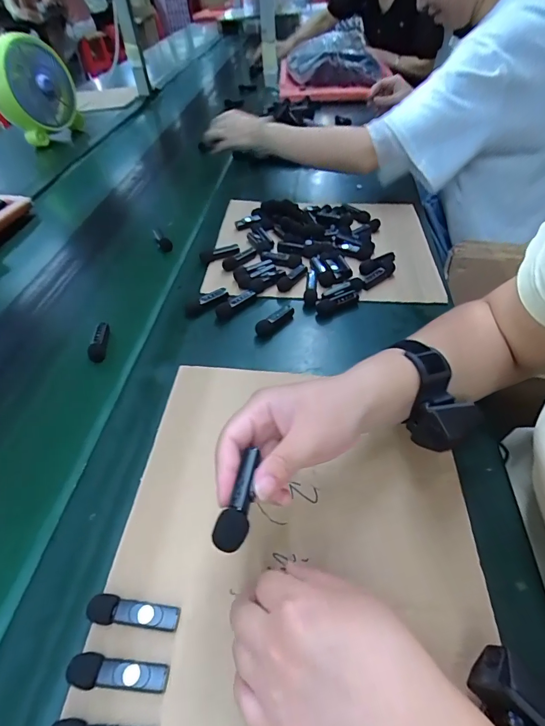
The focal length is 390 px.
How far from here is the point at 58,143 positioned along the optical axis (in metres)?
1.090

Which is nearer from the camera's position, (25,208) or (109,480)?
(109,480)

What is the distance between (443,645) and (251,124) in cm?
84.8

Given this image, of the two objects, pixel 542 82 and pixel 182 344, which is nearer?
pixel 182 344

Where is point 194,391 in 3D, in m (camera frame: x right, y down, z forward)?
(-0.088, 0.032, 0.433)

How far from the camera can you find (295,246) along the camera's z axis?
1.986ft

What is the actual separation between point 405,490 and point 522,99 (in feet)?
2.228

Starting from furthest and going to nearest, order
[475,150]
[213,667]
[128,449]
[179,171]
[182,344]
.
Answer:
[179,171] → [475,150] → [182,344] → [128,449] → [213,667]

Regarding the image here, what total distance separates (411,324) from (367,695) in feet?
1.346

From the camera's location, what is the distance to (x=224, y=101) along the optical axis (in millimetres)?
1199

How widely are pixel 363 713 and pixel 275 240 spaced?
0.580 metres

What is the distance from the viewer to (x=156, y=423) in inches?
16.27

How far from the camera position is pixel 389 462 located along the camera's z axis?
37.0cm

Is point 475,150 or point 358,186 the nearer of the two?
point 475,150

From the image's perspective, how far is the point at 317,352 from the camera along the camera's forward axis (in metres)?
0.485

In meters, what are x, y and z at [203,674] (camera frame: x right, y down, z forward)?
(-0.047, 0.212, 0.262)

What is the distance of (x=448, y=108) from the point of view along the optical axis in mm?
632

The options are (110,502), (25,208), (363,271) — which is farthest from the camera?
(25,208)

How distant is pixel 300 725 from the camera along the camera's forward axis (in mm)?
196

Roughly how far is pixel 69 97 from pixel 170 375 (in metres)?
1.117

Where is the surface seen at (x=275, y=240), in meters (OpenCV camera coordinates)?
(0.005, -0.202, 0.634)

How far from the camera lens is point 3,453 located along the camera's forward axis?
428 mm

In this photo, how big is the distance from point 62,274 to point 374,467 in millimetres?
578
